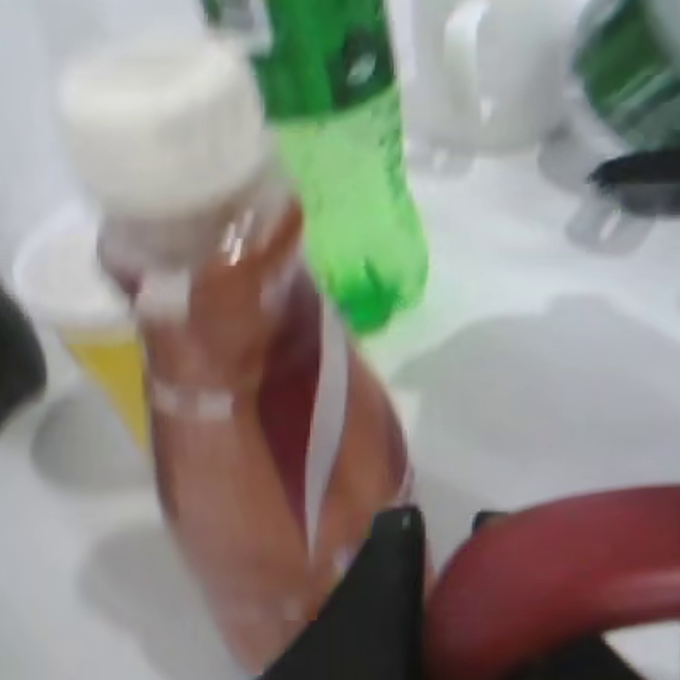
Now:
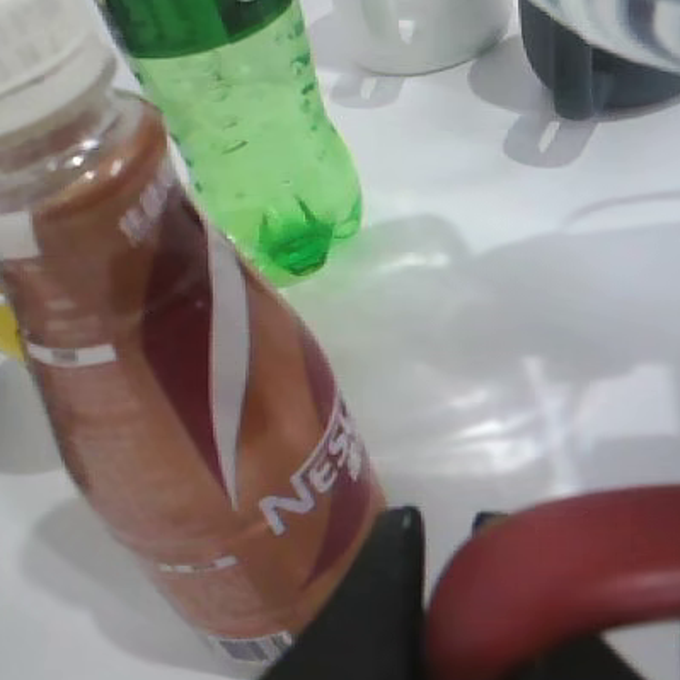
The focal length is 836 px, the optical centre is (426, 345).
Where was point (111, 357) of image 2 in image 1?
[227, 408]
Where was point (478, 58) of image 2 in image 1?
[546, 143]
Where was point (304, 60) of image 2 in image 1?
[395, 136]
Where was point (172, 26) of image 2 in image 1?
[287, 97]
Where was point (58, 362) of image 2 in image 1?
[179, 407]
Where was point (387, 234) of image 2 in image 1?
[447, 304]
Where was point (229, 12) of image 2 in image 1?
[338, 91]
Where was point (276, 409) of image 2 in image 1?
[360, 470]
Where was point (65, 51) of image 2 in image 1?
[239, 144]
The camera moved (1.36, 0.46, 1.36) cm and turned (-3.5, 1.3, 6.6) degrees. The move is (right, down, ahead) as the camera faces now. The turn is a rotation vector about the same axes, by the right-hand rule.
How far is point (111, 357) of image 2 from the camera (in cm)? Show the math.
Match in image 1: (227, 408)
Lens distortion: small
Corrected for the turn = (227, 408) rotated by (3.5, -1.3, -6.6) degrees = (213, 381)
Disparity in x = 213 - 111 = 102 px
Pixels from centre = 213 - 426 = -213 px
Depth = (focal length * move right - pixels from centre * move ahead) / disparity = (836 * 1.36 - (-213) * 1.36) / 102 = (1136.96 - (-289.68)) / 102 = 1426.64 / 102 = 14.0 cm
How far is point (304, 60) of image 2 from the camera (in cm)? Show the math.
Match in image 1: (395, 136)
Lens distortion: small
Corrected for the turn = (395, 136) rotated by (3.5, -1.3, -6.6) degrees = (348, 87)
Disparity in x = 348 - 304 = 44 px
Pixels from centre = 348 - 426 = -78 px
Depth = (focal length * move right - pixels from centre * move ahead) / disparity = (836 * 1.36 - (-78) * 1.36) / 44 = (1136.96 - (-106.08)) / 44 = 1243.04 / 44 = 28.3 cm
